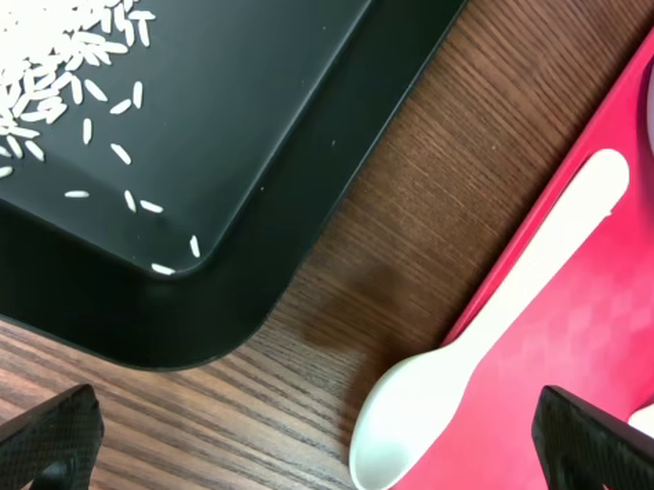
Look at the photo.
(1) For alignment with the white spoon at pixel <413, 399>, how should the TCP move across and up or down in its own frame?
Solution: It's 1.4in to the right and 2.2in down in the gripper's frame.
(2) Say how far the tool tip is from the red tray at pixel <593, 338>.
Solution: 6.7in.
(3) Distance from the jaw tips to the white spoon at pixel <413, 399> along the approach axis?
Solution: That'd be 2.3in.
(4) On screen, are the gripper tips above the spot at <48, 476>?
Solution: Yes.
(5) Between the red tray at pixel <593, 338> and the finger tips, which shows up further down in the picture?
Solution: In the picture, the finger tips appear further down.
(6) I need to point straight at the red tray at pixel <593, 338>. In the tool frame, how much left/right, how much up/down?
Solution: The in-plane displacement from the gripper axis to the red tray at pixel <593, 338> amounts to 5.0in to the right and 2.2in down.
